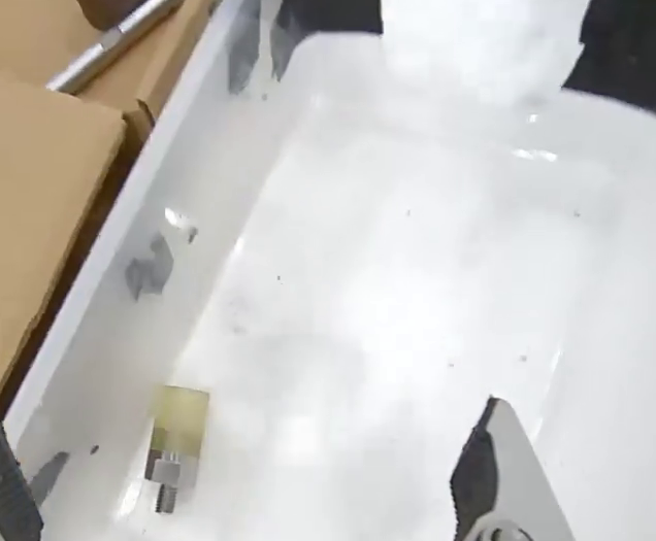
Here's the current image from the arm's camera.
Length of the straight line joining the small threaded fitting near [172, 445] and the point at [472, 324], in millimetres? 154 mm
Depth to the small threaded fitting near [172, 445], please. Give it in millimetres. 206 mm
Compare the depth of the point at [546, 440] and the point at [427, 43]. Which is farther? the point at [427, 43]
